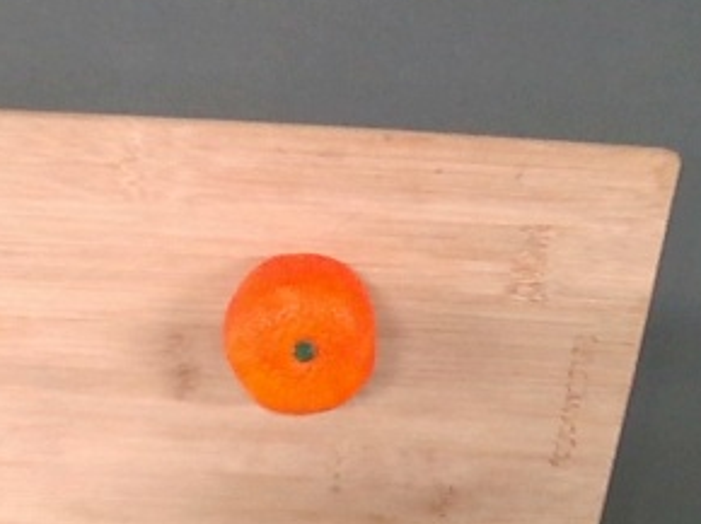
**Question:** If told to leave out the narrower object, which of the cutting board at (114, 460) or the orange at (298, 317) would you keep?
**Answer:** the cutting board

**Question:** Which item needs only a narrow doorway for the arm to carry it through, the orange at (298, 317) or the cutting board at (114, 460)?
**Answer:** the orange

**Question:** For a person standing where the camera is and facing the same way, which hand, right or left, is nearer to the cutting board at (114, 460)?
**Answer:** left

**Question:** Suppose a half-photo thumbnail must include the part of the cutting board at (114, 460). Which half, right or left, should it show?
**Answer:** left

